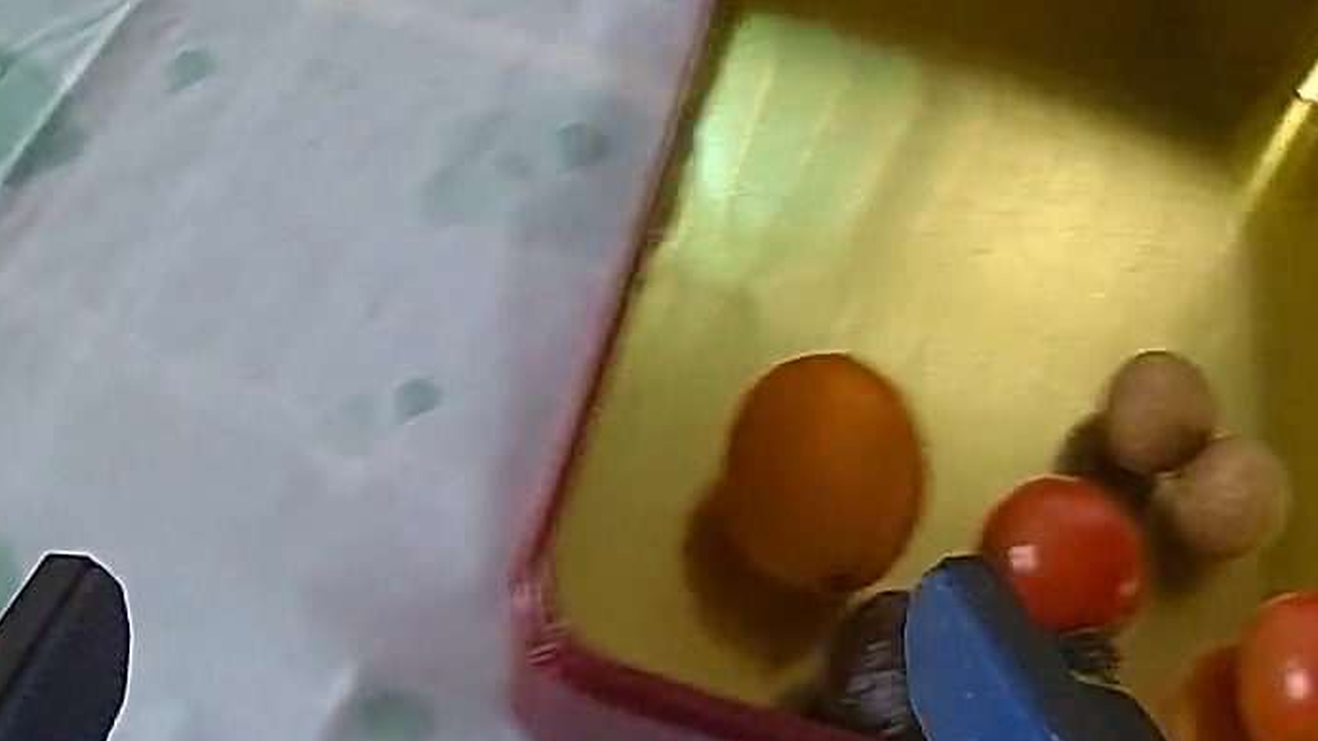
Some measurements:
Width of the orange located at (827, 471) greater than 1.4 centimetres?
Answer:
Yes.
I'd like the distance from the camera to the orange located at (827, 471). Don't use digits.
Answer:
Eighteen centimetres.
